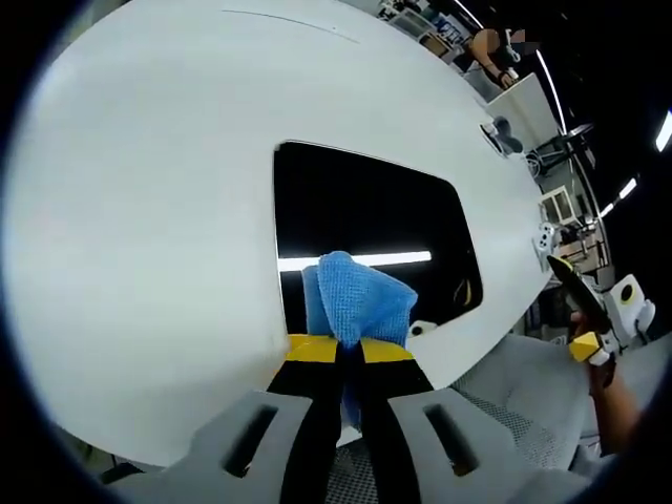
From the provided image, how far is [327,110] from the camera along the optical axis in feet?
0.648

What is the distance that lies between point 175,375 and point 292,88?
10.45 inches

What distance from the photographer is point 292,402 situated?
60 millimetres

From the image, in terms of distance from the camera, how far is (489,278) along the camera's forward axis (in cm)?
26.1

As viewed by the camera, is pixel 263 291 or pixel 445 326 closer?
pixel 263 291

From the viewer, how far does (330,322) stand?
11.5 cm

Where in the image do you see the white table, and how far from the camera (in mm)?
[158,210], 104 mm

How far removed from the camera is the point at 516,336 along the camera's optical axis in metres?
0.259

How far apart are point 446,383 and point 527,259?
0.428m

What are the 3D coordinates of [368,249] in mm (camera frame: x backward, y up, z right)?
(-168, -1, 17)

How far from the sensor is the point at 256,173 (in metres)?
0.144

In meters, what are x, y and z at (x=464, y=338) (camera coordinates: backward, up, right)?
(-0.200, -0.098, 0.128)

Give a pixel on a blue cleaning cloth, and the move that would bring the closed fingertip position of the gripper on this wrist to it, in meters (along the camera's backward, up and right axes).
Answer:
[357,294], offset (0.004, 0.025, 0.009)

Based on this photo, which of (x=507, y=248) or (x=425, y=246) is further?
(x=507, y=248)

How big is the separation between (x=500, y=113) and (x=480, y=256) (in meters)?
1.120

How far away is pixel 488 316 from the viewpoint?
0.237m

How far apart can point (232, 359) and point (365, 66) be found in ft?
1.396

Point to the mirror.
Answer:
[368, 226]

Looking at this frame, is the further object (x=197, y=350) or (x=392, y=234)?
(x=392, y=234)

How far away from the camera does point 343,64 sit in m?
0.254
